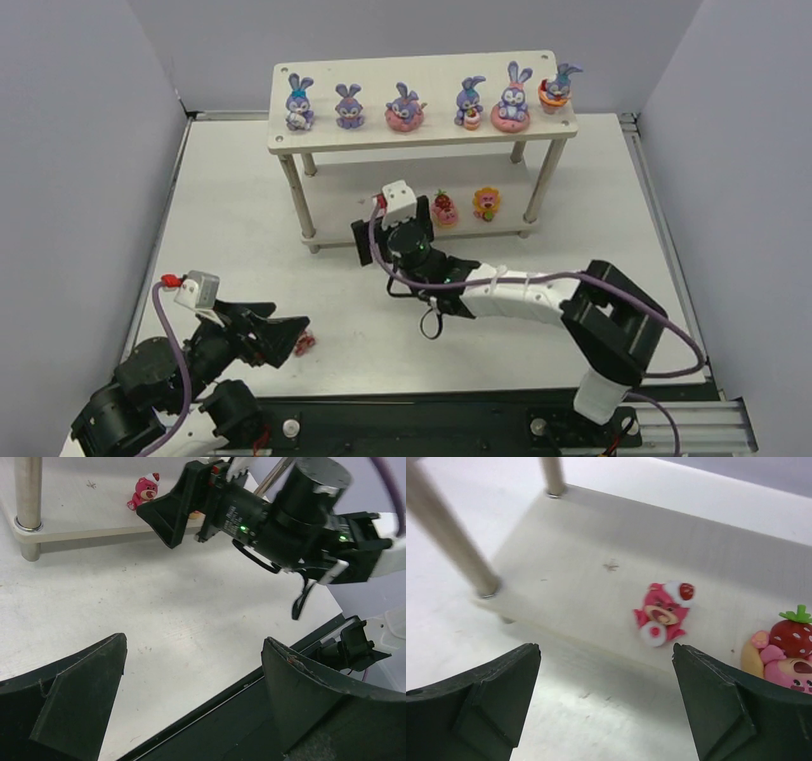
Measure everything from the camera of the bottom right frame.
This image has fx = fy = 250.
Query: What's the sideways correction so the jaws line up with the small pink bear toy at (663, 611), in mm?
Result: Probably 46mm right.
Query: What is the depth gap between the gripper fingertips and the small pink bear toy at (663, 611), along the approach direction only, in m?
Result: It's 0.041m.
